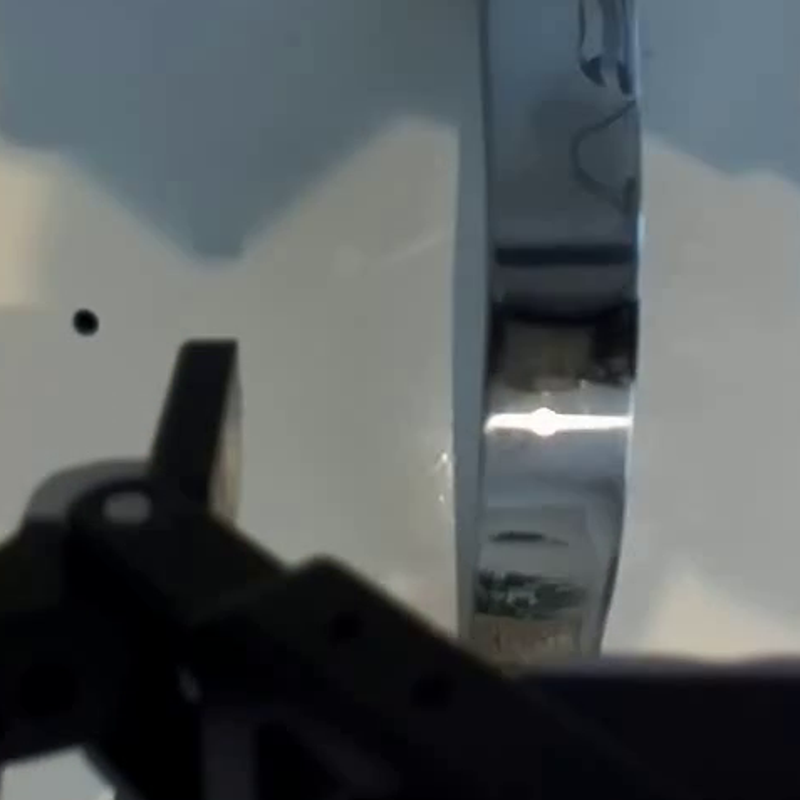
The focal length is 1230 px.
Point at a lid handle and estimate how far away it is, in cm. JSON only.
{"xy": [559, 183], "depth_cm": 16.6}
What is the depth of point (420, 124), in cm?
18.9
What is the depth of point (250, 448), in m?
0.21
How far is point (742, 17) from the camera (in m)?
0.18
